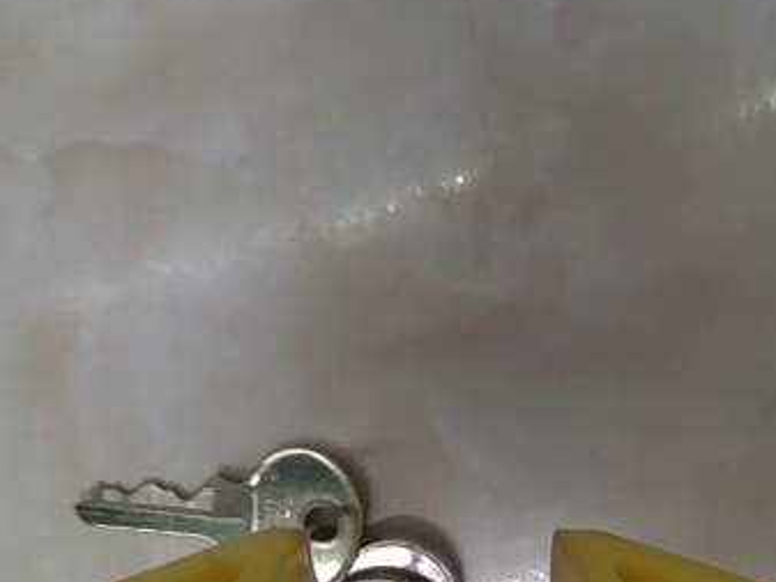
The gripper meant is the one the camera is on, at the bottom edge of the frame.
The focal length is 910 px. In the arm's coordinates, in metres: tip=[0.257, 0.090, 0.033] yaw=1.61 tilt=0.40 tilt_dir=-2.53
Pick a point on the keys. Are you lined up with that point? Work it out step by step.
Keys: pixel (282, 491)
Where the gripper would land: (473, 478)
Error right in the picture ~ -0.026 m
Error up in the picture ~ -0.004 m
Picture right, in the arm's axes = (cos(yaw), sin(yaw)) = (cos(1.61), sin(1.61)) = (-0.039, 0.999)
Picture up, in the arm's axes = (-sin(yaw), cos(yaw)) = (-0.999, -0.039)
Move = error right * picture right + error up * picture up = -0.026 * (-0.039, 0.999) + (-0.004) * (-0.999, -0.039) = (0.005, -0.026) m
Goal = tip + move = (0.257, 0.090) + (0.005, -0.026) = (0.262, 0.064) m
Distance to move = sqrt(0.005**2 + (-0.026)**2) = 0.026 m
Lined up (within 0.02 m)? 0.026 >= 0.02, so no
